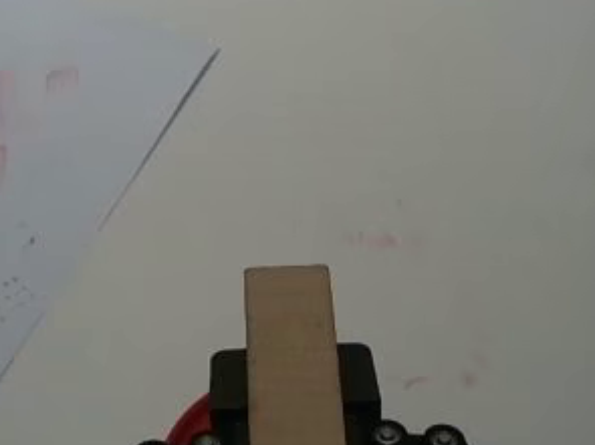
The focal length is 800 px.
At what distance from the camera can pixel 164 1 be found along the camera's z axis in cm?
33.4

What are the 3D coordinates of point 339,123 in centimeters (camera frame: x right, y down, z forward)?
(1.6, -3.8, 29.9)

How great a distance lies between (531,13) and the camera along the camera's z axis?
348 millimetres

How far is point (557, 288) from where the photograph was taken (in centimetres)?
25.7

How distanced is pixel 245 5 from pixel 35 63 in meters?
0.092

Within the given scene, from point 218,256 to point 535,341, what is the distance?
100mm

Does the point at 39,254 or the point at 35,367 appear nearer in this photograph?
the point at 35,367

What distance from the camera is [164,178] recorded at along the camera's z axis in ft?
0.897

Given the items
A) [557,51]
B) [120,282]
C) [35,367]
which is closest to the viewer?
[35,367]

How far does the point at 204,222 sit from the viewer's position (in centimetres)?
26.3

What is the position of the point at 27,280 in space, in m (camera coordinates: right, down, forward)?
(-0.083, 0.018, 0.241)

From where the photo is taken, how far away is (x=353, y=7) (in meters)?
0.341

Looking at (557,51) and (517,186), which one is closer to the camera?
(517,186)

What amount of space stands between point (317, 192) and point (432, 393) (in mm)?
81

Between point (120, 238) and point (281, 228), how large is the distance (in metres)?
0.053

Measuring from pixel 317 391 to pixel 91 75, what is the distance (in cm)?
19.4

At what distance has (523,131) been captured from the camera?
11.98 inches

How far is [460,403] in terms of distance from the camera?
0.229m

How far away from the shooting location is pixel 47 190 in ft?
0.869

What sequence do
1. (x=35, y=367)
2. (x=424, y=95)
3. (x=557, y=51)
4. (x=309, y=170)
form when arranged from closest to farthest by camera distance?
(x=35, y=367) → (x=309, y=170) → (x=424, y=95) → (x=557, y=51)

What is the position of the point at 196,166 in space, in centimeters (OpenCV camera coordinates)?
(-3.6, -2.0, 27.9)

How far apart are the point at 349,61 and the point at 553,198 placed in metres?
0.097

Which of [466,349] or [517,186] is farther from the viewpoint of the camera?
[517,186]
